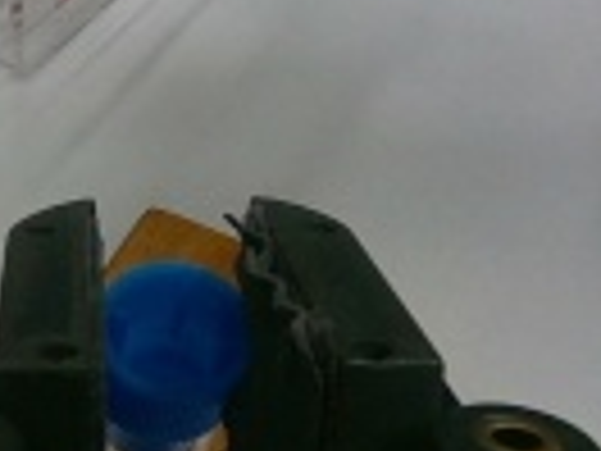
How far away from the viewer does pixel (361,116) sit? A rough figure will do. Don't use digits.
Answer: thirty-two centimetres
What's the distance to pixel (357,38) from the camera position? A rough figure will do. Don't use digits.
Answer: thirty-five centimetres
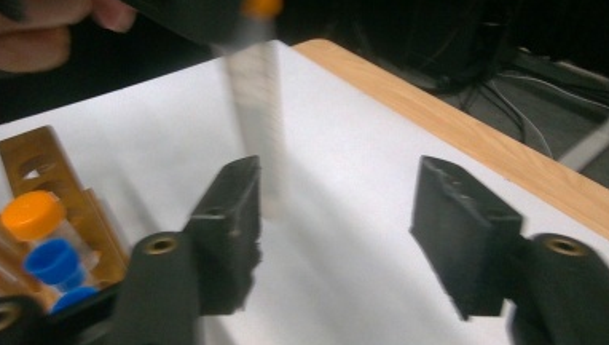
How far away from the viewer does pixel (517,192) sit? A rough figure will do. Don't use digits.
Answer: thirty-three centimetres
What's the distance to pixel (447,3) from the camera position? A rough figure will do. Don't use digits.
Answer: one hundred thirty centimetres
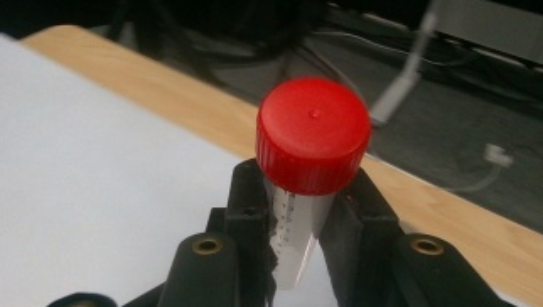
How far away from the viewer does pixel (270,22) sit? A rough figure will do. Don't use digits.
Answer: one hundred fifty-seven centimetres
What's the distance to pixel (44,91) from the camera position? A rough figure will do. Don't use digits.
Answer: forty centimetres
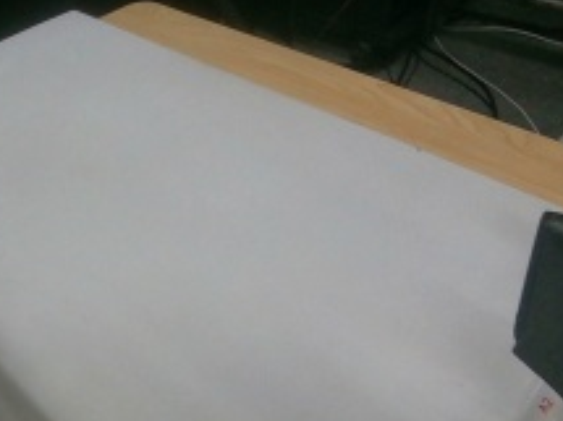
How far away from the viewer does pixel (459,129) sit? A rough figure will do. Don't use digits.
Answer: forty-seven centimetres
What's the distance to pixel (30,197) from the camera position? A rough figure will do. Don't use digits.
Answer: thirty-six centimetres
